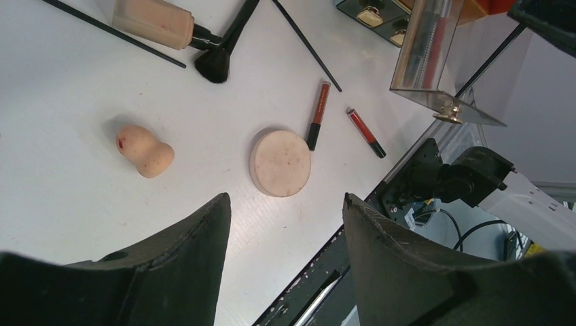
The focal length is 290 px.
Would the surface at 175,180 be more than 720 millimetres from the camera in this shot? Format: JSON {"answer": false}
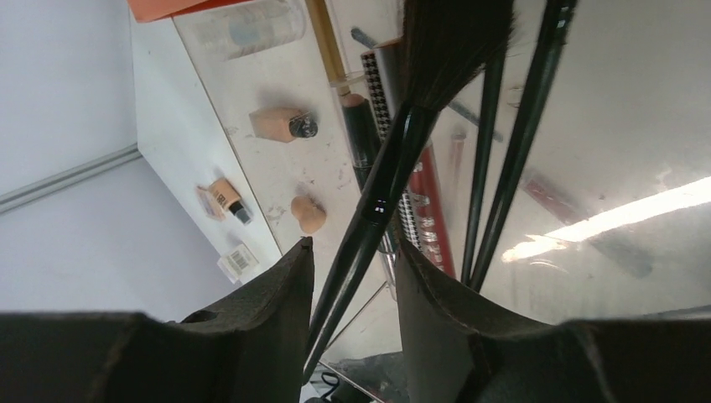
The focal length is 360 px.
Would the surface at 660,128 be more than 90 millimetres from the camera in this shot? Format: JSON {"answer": true}
